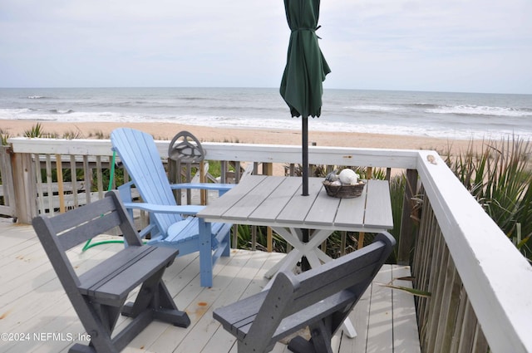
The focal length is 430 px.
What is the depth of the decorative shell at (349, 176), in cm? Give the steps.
Edges: (338, 176), (359, 176)
True size ~ 12.9 cm
Size in the image = 359 - 338 = 21 px
Distance = focal length * true size / size in the image = 430 * 12.9 / 21 = 264.1 cm
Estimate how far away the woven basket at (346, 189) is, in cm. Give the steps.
Edges: (323, 185), (365, 185)
True size ~ 26.2 cm
Size in the image = 365 - 323 = 42 px
Distance = focal length * true size / size in the image = 430 * 26.2 / 42 = 268.2 cm
